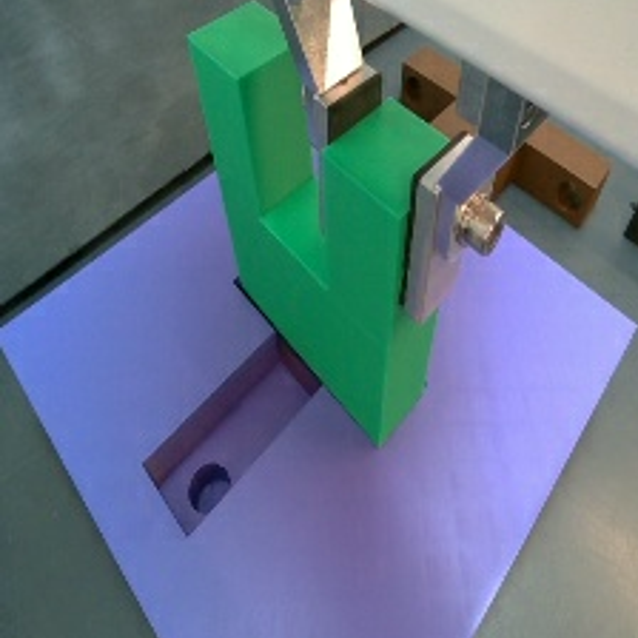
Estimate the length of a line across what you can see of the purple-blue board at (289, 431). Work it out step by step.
Real size ≈ 24.2 cm
Edges: (44, 299), (515, 553)
Size in the image = √((515 - 44)² + (553 - 299)²) = 535 px
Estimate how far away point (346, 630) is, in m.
0.161
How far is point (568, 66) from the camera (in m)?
0.064
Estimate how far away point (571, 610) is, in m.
0.215
